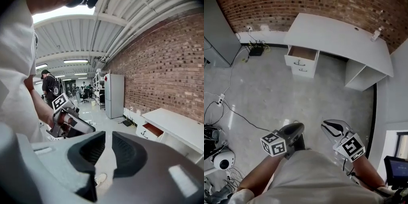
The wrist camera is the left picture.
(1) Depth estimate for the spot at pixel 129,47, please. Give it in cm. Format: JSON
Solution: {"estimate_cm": 139.8}
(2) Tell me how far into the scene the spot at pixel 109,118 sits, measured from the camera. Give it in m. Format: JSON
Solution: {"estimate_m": 2.181}
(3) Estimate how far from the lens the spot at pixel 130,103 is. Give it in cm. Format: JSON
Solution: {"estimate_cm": 182.9}
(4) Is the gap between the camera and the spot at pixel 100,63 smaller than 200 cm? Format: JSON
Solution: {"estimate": false}
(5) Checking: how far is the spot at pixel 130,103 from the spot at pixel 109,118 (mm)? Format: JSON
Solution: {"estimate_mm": 932}
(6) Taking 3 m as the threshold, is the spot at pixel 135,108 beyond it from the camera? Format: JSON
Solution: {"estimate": false}
